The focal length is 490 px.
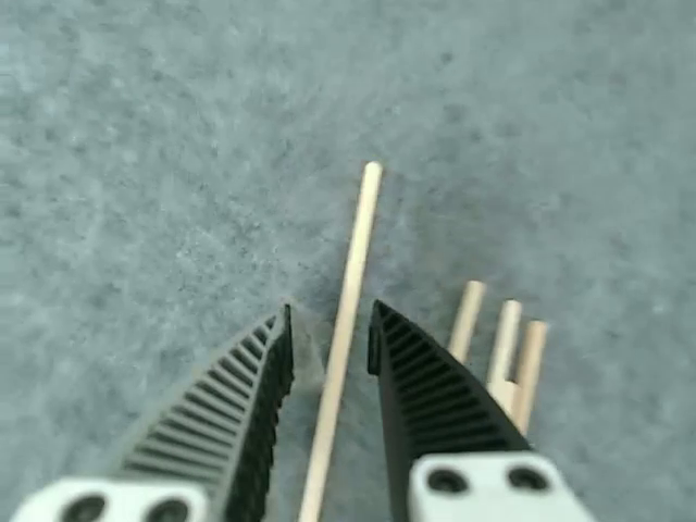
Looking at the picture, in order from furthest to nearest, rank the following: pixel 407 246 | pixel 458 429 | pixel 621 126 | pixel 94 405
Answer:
pixel 621 126, pixel 407 246, pixel 94 405, pixel 458 429

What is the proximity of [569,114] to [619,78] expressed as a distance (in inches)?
1.21

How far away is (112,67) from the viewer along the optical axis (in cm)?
14.7

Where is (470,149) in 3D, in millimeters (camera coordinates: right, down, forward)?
(45, -41, 178)

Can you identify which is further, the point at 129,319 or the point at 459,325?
the point at 459,325

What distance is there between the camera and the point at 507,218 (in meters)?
0.180

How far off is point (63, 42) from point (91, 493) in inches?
5.10

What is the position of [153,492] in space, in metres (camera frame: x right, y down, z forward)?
(-0.028, 0.033, 0.071)

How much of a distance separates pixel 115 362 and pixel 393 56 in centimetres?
13.4

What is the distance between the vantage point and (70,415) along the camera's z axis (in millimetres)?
135

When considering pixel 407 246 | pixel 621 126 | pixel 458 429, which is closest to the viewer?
pixel 458 429

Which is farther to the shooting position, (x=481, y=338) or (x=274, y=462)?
(x=481, y=338)

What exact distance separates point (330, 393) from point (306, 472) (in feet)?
0.082

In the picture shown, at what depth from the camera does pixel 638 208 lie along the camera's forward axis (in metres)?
0.198

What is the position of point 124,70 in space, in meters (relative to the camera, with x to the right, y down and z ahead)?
(-0.066, -0.057, 0.147)

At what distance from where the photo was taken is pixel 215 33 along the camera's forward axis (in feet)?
0.512

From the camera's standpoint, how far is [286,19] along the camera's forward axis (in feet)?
0.535

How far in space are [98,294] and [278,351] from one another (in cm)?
6.0

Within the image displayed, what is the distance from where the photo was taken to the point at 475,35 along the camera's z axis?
0.183 metres

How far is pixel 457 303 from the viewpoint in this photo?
172 mm

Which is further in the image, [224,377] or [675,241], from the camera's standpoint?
[675,241]

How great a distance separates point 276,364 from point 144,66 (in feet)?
0.330

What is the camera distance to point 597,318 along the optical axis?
18.8 cm
